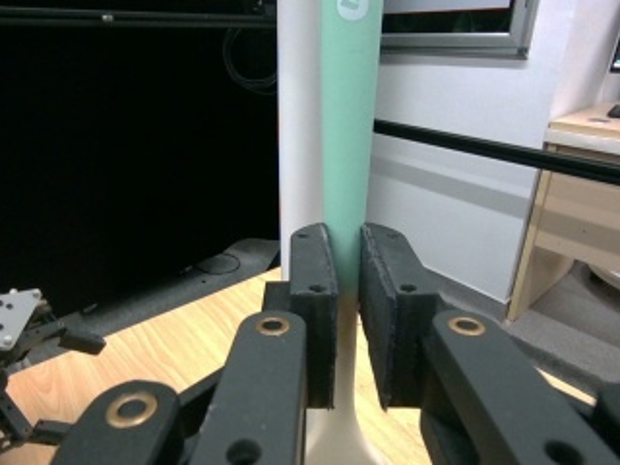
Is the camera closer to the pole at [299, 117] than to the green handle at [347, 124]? No.
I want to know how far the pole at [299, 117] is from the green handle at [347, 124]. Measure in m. 0.06m.
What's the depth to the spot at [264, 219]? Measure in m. 1.87m.
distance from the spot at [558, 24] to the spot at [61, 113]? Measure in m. 1.42m.
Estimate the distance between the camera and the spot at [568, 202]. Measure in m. 1.31m.
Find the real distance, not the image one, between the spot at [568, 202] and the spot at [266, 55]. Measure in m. 1.15m.
